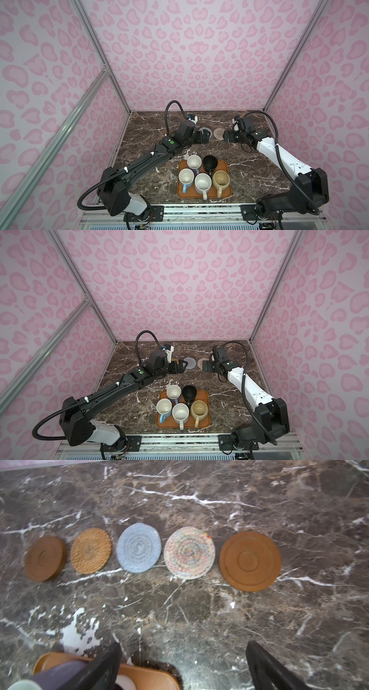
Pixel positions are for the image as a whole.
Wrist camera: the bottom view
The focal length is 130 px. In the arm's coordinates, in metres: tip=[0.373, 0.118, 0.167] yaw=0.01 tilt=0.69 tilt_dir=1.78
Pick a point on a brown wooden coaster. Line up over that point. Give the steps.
Brown wooden coaster: at (44, 558)
Spot straight below the gripper: (195, 620)
Error right in the picture ≈ -0.367 m
Error up in the picture ≈ 0.135 m
Picture right, in the arm's axes = (cos(yaw), sin(yaw)) = (cos(0.01), sin(0.01)) = (1.000, 0.010)
Picture up, in the arm's axes = (-sin(yaw), cos(yaw)) = (-0.010, 1.000)
Move = error right × picture right + error up × picture up = -0.367 × (1.000, 0.010) + 0.135 × (-0.010, 1.000) = (-0.368, 0.131) m
Goal = tip + move = (0.373, 0.118) + (-0.368, 0.131) = (0.005, 0.249) m
Distance to move = √((-0.368)² + 0.131²) = 0.391 m
Lined up before the move (within 0.02 m)? 0.391 ≥ 0.02, so no
